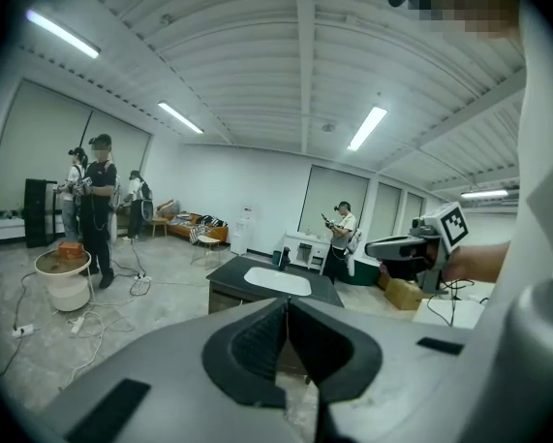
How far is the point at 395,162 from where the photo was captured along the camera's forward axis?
7.643ft

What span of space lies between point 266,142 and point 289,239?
249.3cm

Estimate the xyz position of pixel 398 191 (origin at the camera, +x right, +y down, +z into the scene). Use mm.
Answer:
(3288, -841, 3191)

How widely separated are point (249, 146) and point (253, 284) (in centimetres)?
360.4

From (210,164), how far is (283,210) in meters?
2.513

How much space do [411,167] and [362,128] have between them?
2.075m

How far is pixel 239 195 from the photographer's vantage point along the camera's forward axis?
3.851m

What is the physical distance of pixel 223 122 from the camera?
2.875 metres

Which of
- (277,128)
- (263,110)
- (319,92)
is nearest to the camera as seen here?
(319,92)

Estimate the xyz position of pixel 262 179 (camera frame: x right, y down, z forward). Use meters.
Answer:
(-0.359, -1.090, 3.747)

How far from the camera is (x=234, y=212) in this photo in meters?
3.890

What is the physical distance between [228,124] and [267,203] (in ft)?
6.966

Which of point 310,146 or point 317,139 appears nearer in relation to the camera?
point 317,139

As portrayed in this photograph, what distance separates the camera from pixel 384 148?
2.357 metres

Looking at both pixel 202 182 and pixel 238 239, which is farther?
pixel 202 182

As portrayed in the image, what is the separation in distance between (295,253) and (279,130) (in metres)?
2.749

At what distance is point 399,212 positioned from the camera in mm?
3149

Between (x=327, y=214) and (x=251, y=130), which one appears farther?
(x=327, y=214)

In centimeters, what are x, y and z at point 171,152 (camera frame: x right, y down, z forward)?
(-323.6, -212.0, 379.0)

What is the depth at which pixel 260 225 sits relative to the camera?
3.811m

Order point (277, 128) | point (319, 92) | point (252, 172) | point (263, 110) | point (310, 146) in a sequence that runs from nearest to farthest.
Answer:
point (319, 92), point (263, 110), point (277, 128), point (310, 146), point (252, 172)

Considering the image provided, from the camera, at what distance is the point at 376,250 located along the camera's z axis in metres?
0.220

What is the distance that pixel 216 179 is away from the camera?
154.55 inches
